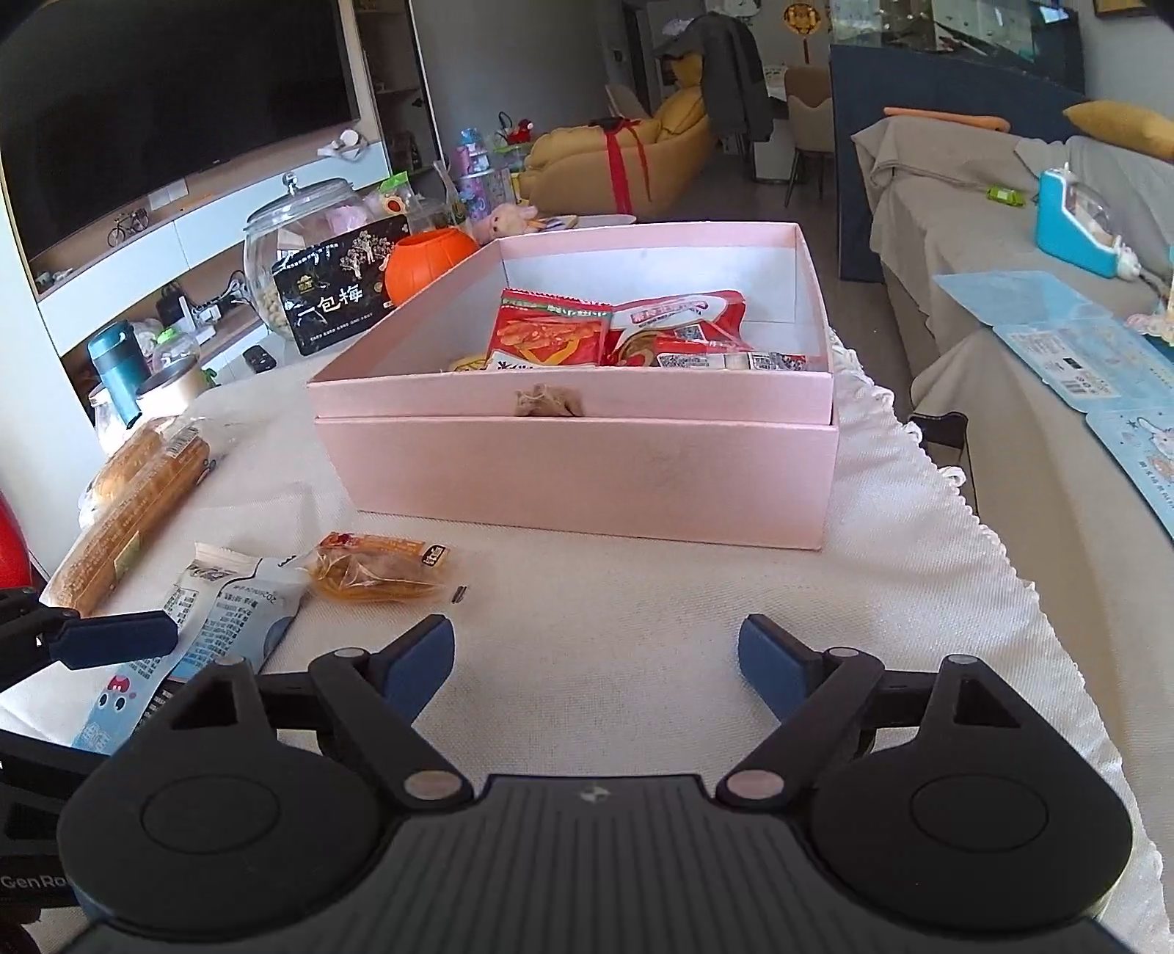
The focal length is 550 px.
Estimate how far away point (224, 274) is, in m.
1.724
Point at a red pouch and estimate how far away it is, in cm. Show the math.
Pixel: (540, 329)
Opposite edges: (494, 328), (604, 344)
Apparent span = sqrt((604 - 494)^2 + (344 - 328)^2) = 111 px
True span: about 5.7 cm
Depth = focal length * true span / apparent span = 550 * 5.7 / 111 = 28.2 cm
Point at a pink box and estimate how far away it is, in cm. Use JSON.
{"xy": [670, 455], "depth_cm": 16.5}
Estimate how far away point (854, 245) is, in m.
1.642
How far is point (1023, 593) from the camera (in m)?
0.135
